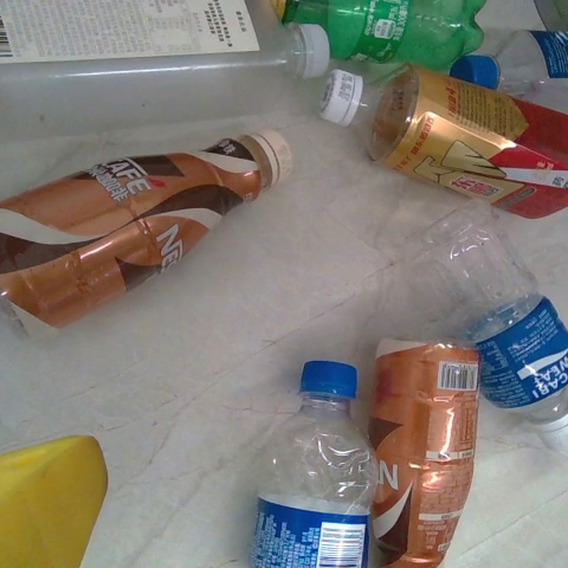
Assuming the lens faces south, is the gold-and-red bottle @ (483, 142) east or west of the green bottle @ (389, 24)?
Answer: west
To get the brown coffee bottle @ (116, 231) sliding away from the crumpled copper bottle @ (426, 443), which side of it do I hit, left or right, camera view?
Answer: right
Which of the green bottle @ (389, 24) or the brown coffee bottle @ (116, 231) survives longer if the picture is cropped upward from its bottom?
Answer: the green bottle
Which half of the photo should I crop off to keep the green bottle @ (389, 24), right or left?
Answer: left
If the camera pans steadily, which direction, right or left, makes the gold-and-red bottle @ (483, 142) drop out of view soonest?
Answer: left
Suppose someone exchanges the positions of the brown coffee bottle @ (116, 231) and the crumpled copper bottle @ (426, 443); where would the brown coffee bottle @ (116, 231) sit relative to the crumpled copper bottle @ (426, 443) in the photo, right or left?
Answer: right
